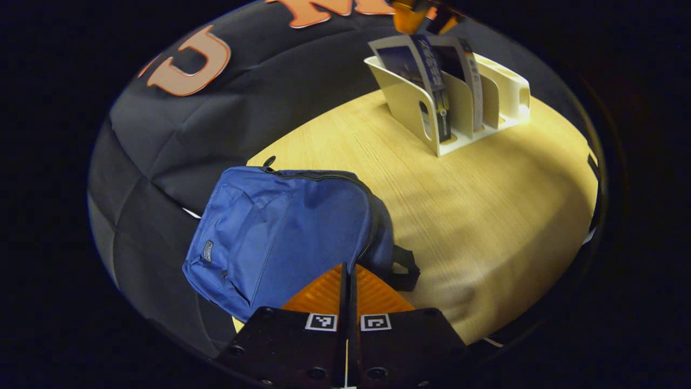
Q1. What's the depth of the point at (472, 171) in this frame?
[A] 36 centimeters
[B] 24 centimeters
[C] 16 centimeters
A1. B

Q2. Can you tell how far the point at (482, 163) is from the camera?
[A] 71 centimeters
[B] 24 centimeters
[C] 14 centimeters
[D] 41 centimeters
A2. B

Q3. How far is the point at (300, 212) from me, looking through this camera?
[A] 44 centimeters
[B] 11 centimeters
[C] 22 centimeters
A3. C

Q4. camera to the point at (470, 229) distance pls
[A] 41 centimeters
[B] 59 centimeters
[C] 29 centimeters
[D] 20 centimeters
A4. D

Q5. The point at (300, 212) to the point at (482, 163), how far?
[A] 63 centimeters
[B] 33 centimeters
A5. B

Q6. Which is closer: the point at (313, 93), the point at (209, 269)?
[A] the point at (313, 93)
[B] the point at (209, 269)
A6. B

